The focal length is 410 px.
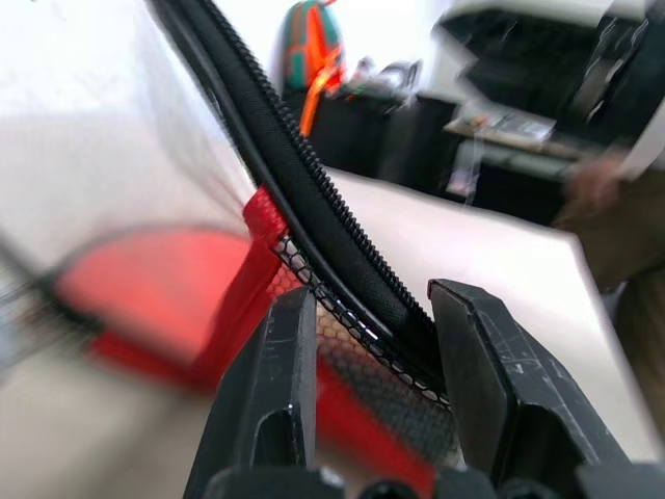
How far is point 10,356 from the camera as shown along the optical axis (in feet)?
0.67

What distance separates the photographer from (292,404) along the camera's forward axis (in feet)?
0.20

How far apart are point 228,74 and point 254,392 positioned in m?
0.08

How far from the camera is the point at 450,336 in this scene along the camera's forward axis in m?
0.09

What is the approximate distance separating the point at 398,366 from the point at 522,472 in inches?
1.53

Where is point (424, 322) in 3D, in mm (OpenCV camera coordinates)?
(22, 17, 99)

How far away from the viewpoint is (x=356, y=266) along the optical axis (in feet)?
0.32

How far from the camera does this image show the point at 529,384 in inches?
2.44

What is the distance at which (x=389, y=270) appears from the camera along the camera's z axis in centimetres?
10.2

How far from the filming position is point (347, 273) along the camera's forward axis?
9.6cm

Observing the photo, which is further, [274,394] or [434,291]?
[434,291]

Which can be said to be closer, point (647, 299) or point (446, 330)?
point (446, 330)

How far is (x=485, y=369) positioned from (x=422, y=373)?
1.25 inches

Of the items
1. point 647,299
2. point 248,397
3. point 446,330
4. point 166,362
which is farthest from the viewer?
point 647,299

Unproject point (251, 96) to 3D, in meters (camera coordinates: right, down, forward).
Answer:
(-0.019, -0.038, 0.098)

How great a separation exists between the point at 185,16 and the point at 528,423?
0.369 ft

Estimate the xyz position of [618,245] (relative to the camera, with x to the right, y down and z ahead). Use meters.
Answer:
(0.573, -0.011, 0.811)

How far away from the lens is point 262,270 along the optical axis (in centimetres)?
11.4

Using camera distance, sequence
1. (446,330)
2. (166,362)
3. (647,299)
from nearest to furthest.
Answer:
1. (446,330)
2. (166,362)
3. (647,299)

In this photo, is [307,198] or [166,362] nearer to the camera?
[307,198]

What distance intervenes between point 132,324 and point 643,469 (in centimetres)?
20.4

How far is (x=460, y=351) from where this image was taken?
7.9 centimetres

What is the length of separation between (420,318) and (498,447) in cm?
4.0
